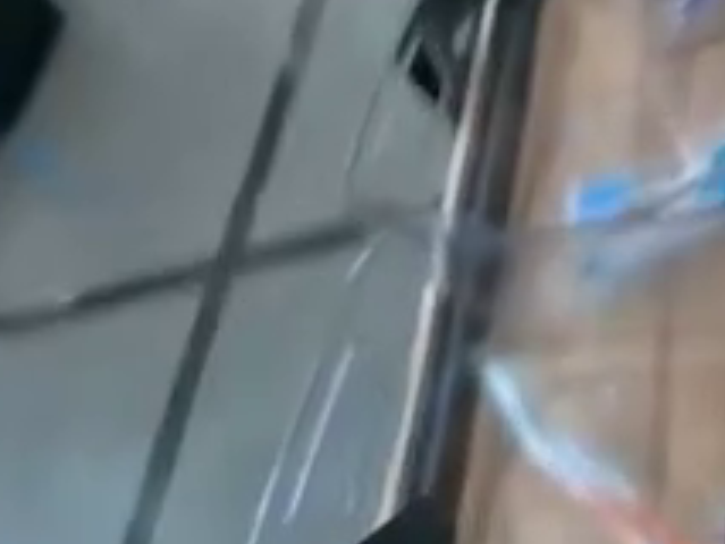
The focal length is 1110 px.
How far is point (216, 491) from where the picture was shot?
6.677ft

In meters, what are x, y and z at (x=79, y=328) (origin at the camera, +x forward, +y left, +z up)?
(2.709, 0.657, -0.139)

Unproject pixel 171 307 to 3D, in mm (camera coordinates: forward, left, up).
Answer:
(2504, 410, -84)

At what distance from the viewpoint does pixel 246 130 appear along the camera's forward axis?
8.988 feet

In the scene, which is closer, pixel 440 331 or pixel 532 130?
pixel 440 331

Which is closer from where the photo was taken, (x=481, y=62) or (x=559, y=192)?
(x=559, y=192)

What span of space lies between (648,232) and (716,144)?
51 mm

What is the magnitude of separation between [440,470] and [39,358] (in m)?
2.420

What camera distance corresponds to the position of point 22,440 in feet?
8.459

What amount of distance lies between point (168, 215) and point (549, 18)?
2.199 m

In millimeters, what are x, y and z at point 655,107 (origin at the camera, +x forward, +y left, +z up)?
(525, -141, 79)

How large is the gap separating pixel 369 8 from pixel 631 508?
2394mm

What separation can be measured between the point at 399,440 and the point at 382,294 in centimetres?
10.5

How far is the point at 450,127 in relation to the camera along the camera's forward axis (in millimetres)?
598

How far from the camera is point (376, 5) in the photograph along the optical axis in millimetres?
2681

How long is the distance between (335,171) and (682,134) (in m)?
1.904

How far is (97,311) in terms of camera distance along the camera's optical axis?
2704 millimetres

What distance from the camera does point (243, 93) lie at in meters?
2.854

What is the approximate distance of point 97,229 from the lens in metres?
2.939

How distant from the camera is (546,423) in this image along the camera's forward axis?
46.1 centimetres
